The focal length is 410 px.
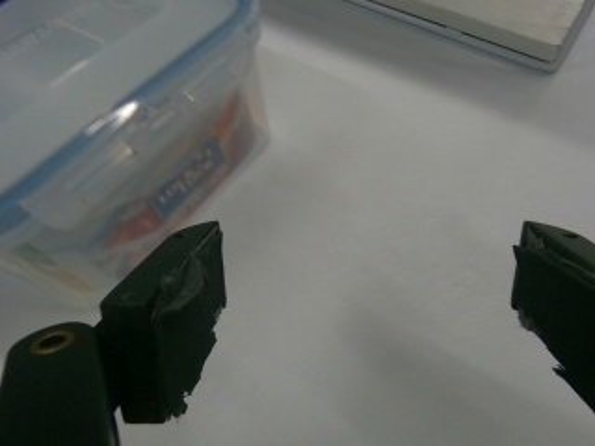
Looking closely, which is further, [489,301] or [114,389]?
[489,301]

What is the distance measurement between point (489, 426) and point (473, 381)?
0.57 inches

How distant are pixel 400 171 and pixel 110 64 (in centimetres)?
17.8

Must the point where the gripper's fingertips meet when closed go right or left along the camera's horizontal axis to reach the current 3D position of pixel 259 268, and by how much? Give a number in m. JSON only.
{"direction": "left", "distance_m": 0.034}

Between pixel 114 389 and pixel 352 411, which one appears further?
pixel 352 411

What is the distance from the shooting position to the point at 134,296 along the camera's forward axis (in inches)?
2.69

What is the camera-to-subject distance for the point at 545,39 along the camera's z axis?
196 millimetres

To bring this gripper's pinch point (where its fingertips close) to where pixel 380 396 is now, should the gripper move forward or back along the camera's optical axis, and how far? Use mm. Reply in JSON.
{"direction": "forward", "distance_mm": 26}

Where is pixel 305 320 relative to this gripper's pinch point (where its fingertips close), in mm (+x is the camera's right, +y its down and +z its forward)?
(-16, 30, 42)

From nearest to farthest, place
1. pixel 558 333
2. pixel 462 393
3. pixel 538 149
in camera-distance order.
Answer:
pixel 558 333
pixel 462 393
pixel 538 149

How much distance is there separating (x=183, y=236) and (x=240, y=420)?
8.0 centimetres

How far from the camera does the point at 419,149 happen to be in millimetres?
188

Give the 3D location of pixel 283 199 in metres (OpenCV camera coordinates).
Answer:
(-0.006, -0.010, 0.182)

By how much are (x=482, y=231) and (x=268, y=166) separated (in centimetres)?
10.0

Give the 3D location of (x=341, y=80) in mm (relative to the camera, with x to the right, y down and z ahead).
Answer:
(24, -77, 216)

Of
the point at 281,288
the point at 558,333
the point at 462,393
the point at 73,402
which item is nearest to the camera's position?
the point at 73,402

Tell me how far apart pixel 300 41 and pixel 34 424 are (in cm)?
22.8

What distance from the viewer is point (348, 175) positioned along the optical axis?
0.605 feet

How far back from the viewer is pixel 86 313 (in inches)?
6.46

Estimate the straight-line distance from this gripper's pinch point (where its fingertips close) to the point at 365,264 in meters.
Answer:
0.05

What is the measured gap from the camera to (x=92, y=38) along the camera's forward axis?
0.25 metres

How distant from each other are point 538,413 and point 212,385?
11.2 centimetres

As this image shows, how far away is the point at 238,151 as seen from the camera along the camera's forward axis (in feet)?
0.61

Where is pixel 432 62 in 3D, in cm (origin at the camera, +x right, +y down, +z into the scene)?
(7.4, -8.9, 21.6)

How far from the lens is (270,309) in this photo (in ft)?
0.52

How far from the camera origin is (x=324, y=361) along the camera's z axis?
14.5cm

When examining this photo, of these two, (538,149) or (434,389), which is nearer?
(434,389)
